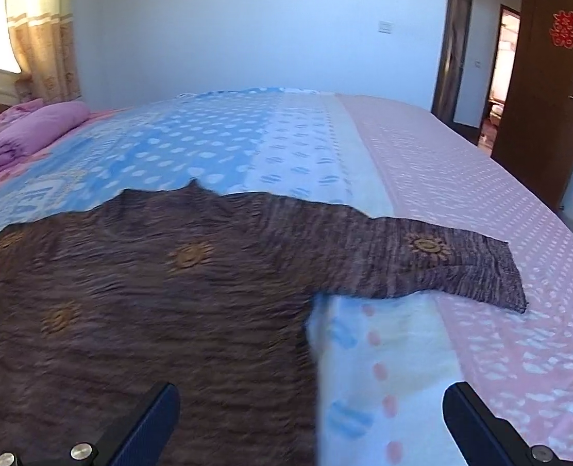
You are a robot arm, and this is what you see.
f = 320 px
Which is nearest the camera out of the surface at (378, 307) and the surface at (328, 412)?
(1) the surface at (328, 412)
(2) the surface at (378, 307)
1
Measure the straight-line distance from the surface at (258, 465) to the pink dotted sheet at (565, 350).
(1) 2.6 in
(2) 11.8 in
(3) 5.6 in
2
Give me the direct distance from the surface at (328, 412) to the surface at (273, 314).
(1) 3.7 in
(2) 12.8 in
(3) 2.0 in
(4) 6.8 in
1
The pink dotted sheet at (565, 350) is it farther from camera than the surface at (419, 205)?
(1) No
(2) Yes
1
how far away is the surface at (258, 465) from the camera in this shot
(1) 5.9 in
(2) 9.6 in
1
